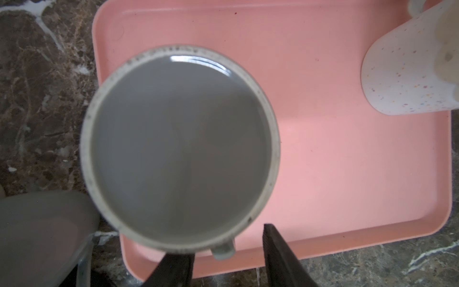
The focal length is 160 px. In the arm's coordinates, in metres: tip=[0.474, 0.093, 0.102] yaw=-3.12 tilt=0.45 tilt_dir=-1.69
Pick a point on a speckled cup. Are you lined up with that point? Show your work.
Speckled cup: at (402, 74)
Spot straight below the gripper: (222, 187)
Error right in the image ≈ 0.163 m
Error up in the image ≈ 0.106 m
Image right, in the arm's axes = (cos(yaw), sin(yaw)) = (cos(-3.12), sin(-3.12)) = (-1.000, -0.022)
Image up, in the arm's axes = (-sin(yaw), cos(yaw)) = (0.022, -1.000)
Move = error right * image right + error up * image up = 0.163 * (-1.000, -0.022) + 0.106 * (0.022, -1.000) = (-0.161, -0.110) m
Goal = tip + move = (0.474, 0.093) + (-0.161, -0.110) = (0.313, -0.017) m
Distance to move = sqrt((-0.161)^2 + (-0.110)^2) = 0.195 m
Lined up (within 0.02 m)? 0.195 >= 0.02, so no
